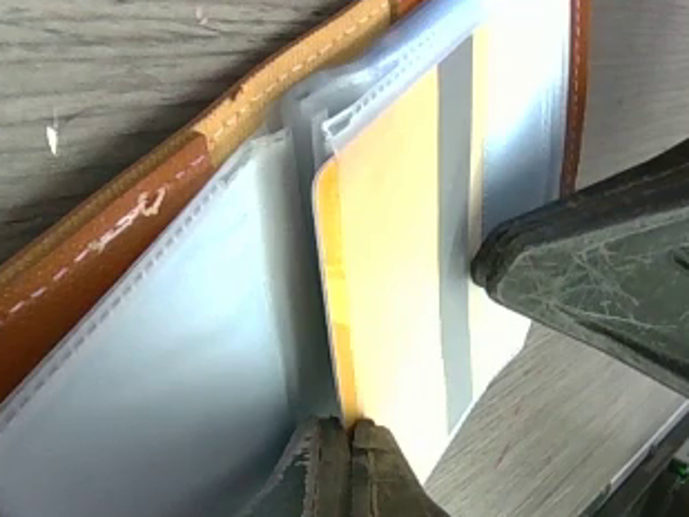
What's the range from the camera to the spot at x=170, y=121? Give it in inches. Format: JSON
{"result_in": 4}
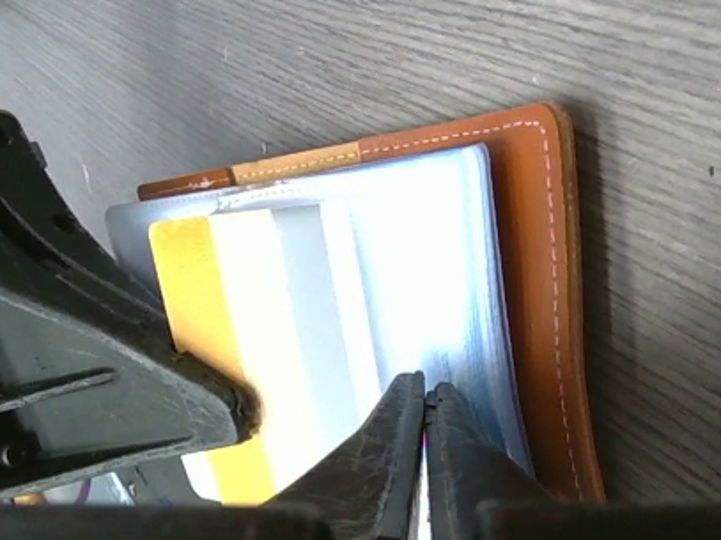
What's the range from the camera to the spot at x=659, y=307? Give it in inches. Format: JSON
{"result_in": 4}
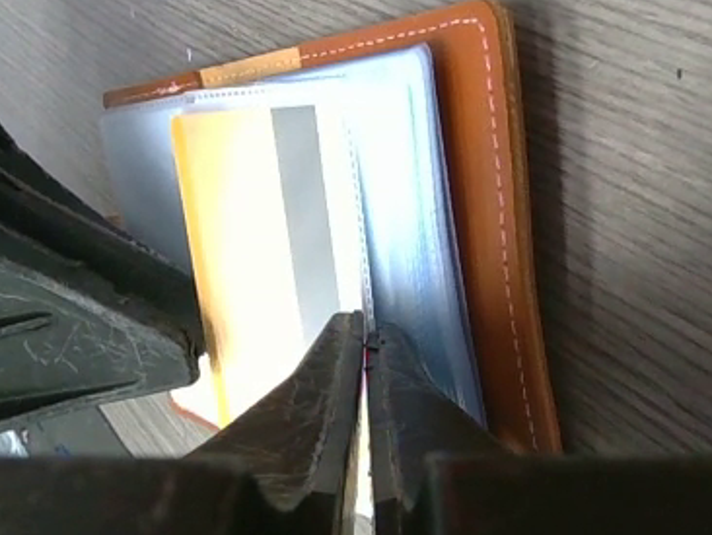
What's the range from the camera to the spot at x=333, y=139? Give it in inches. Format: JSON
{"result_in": 6}
